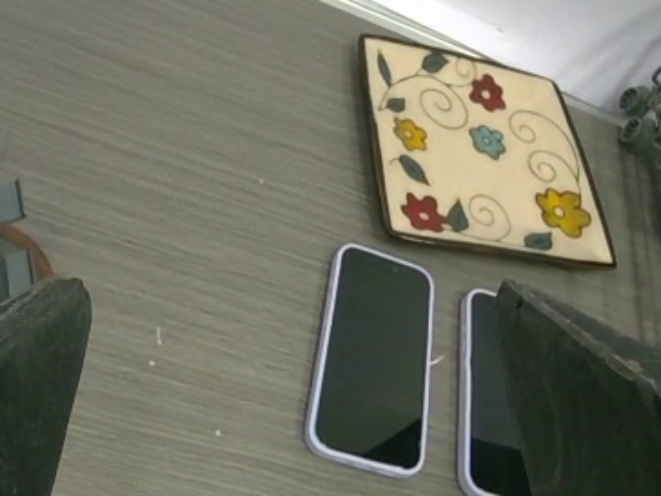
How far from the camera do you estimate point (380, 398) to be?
1.475ft

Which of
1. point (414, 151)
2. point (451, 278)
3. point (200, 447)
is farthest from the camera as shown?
point (414, 151)

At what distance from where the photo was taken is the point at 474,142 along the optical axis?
60.8cm

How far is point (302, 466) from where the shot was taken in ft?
1.375

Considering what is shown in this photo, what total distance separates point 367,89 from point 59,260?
0.285 meters

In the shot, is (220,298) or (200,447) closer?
(200,447)

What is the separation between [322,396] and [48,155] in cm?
23.5

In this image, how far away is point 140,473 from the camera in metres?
0.383

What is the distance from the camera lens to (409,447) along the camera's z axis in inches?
17.37

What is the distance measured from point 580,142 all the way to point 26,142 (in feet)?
1.531

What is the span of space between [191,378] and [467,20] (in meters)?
0.470

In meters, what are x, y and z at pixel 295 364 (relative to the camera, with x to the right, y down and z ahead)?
(-0.022, 0.072, 0.450)

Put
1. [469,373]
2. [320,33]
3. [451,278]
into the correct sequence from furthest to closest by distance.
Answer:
[320,33] > [451,278] > [469,373]

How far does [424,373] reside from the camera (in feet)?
1.546

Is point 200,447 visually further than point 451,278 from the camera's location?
No

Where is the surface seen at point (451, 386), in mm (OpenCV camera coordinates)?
(80, 92, 485)

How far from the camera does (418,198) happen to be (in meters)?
0.546

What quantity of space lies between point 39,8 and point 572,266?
464mm

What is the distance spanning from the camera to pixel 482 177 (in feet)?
1.937

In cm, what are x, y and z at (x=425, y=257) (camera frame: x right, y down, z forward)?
(7.1, 0.6, 53.5)

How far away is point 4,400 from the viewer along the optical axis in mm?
106

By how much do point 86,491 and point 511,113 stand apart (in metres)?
0.472

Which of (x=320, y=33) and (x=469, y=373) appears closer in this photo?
(x=469, y=373)
